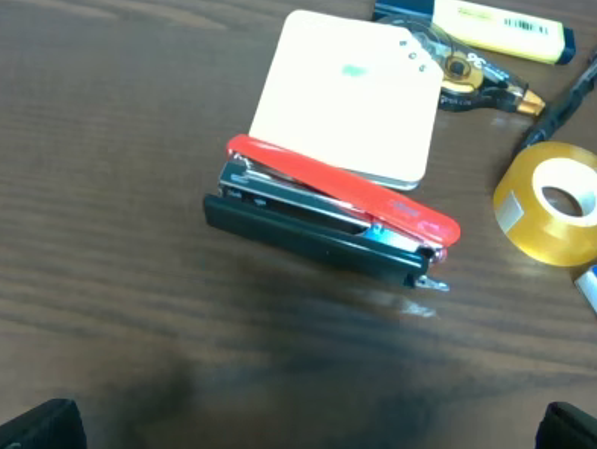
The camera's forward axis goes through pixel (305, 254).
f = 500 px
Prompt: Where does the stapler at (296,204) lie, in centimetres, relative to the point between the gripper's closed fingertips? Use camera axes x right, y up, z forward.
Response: [-0.3, 5.3, 10.2]

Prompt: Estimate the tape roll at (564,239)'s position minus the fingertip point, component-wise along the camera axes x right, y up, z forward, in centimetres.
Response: [10.8, 3.9, 10.9]

